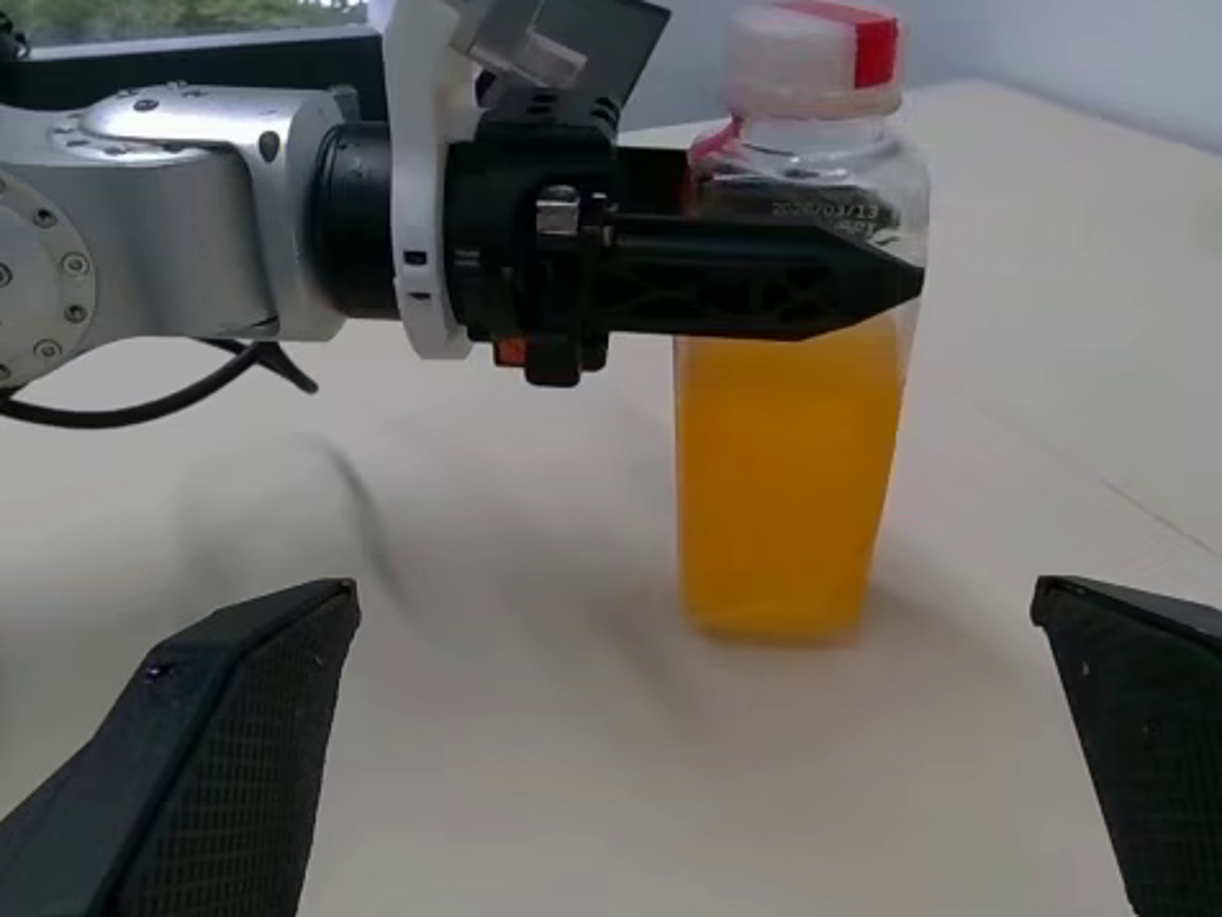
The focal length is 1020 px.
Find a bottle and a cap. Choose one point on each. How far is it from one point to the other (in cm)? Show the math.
Bottle: at (799, 127), depth ≈ 22.8 cm
Cap: at (804, 57), depth ≈ 22.1 cm
Offset in the image plane ≈ 1.3 cm
Depth offset = 22.8 - 22.1 = 0.7 cm
Straight-line distance = sqrt(offset in the image plane^2 + depth offset^2) = sqrt(1.3^2 + 0.7^2) = 1.5 cm
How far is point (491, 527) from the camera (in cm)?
36.0
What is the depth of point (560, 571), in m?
0.34
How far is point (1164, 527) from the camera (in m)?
0.36
